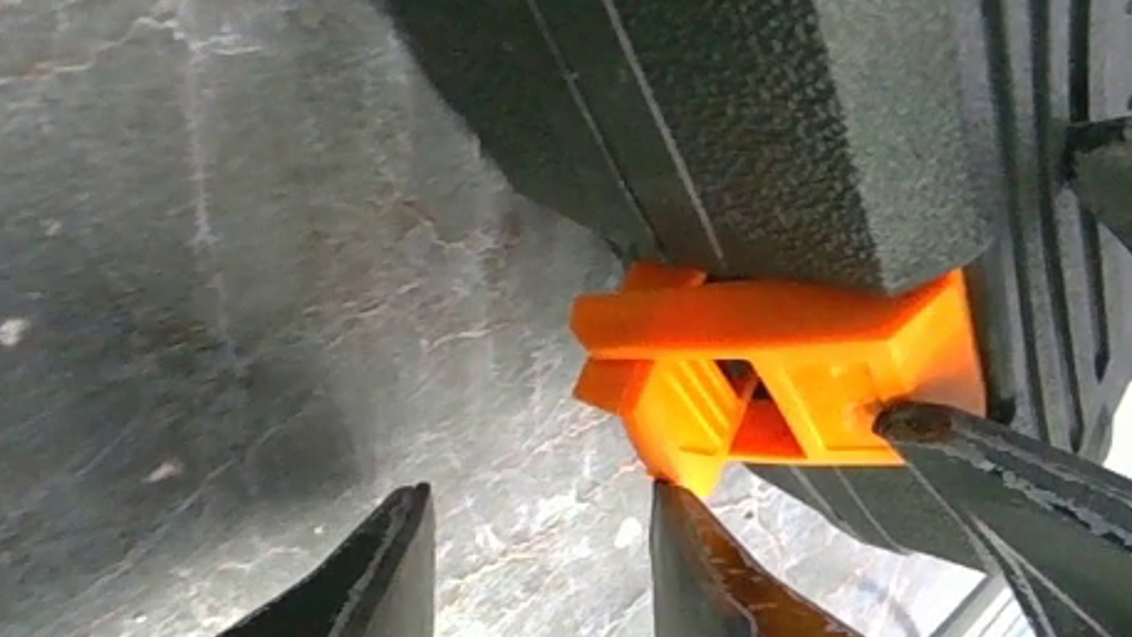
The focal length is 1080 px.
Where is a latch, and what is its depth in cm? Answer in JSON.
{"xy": [779, 377], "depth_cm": 12.9}
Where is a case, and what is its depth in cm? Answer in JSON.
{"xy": [779, 6], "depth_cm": 8.8}
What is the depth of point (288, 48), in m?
0.118
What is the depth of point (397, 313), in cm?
14.6
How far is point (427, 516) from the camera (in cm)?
13.1
